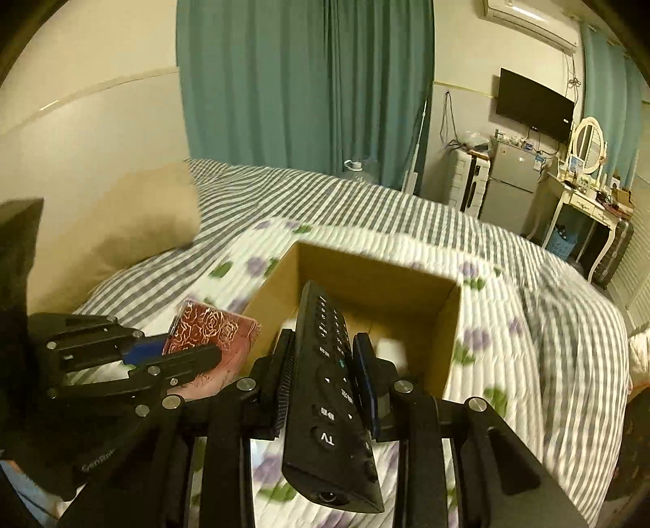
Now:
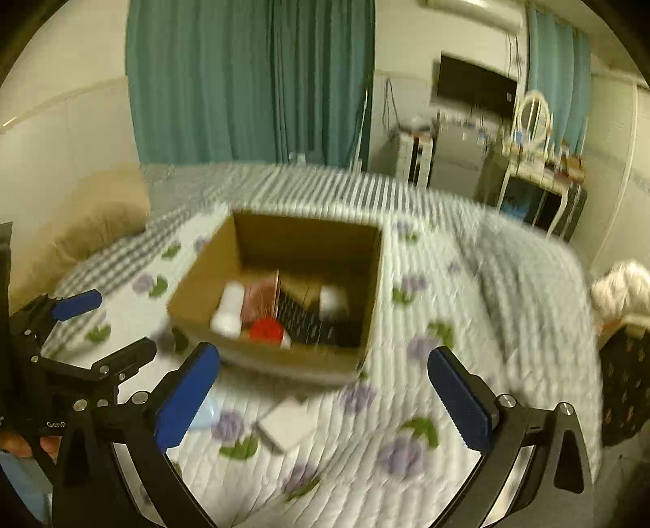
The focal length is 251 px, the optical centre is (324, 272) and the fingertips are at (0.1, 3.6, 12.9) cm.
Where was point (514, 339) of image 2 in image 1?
[560, 418]
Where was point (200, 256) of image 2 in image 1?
[260, 287]
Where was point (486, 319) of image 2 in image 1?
[539, 392]
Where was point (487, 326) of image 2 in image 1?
[539, 400]
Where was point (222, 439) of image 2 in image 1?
[263, 480]
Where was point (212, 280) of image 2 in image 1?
[270, 313]
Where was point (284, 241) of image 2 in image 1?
[349, 281]
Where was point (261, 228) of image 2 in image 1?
[324, 262]
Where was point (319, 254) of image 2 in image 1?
[384, 300]
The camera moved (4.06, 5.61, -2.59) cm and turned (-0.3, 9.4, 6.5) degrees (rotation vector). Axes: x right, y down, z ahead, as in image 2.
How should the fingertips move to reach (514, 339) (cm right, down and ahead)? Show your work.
In image 1: (560, 418)
Lens distortion: too large to triangulate
Depth by eye ~ 20.6 cm
Right of the camera ~ 20.4 cm
Down from the camera ~ 7.3 cm
Offset = (right, down, depth) - fingertips = (20.4, 7.3, 20.6) - (0.1, 3.6, 12.9) = (20.3, 3.7, 7.7) cm
Between the fingers? no
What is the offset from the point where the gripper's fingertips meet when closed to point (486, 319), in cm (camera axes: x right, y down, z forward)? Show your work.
In image 1: (539, 392)
Lens distortion: too large to triangulate
Depth by eye ~ 25.2 cm
Right of the camera ~ 19.4 cm
Down from the camera ~ 5.6 cm
Offset = (right, down, depth) - fingertips = (19.4, 5.6, 25.2) - (0.1, 3.6, 12.9) = (19.3, 2.0, 12.3) cm
Between the fingers? no
